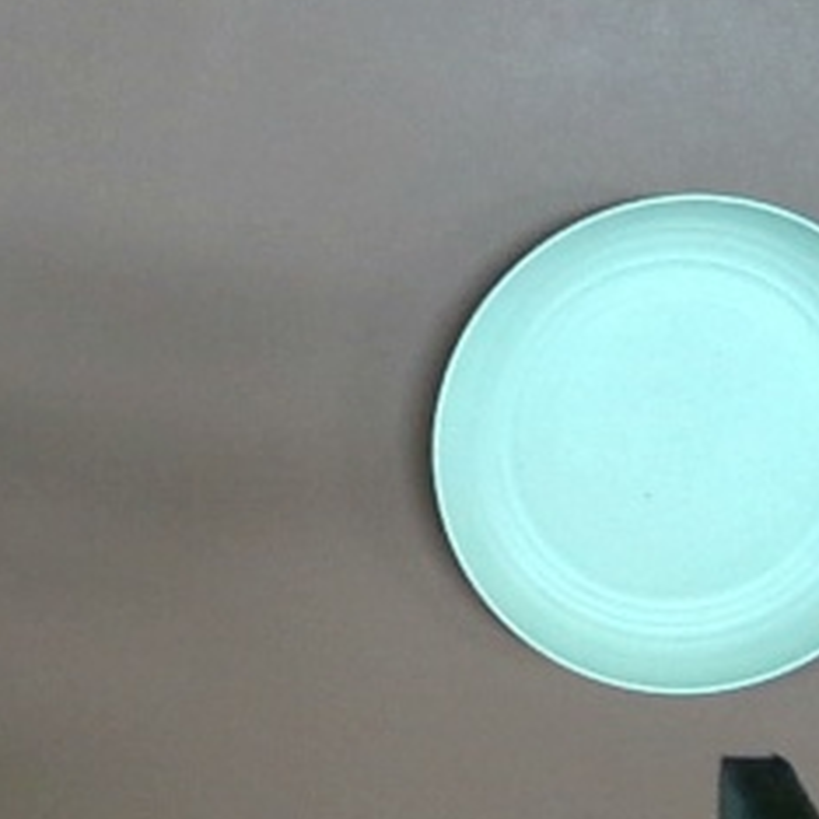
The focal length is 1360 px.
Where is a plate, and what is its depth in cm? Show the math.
Location: (687, 418)
Endpoints: (689, 197), (689, 691)
Span in the image = 691 − 197 = 494 px
True span ≈ 22.2 cm
Depth = focal length × true span / span in the image = 1360 × 22.2 / 494 = 61.1 cm
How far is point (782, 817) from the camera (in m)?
0.13
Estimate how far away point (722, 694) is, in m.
0.63
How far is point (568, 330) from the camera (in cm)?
60.3
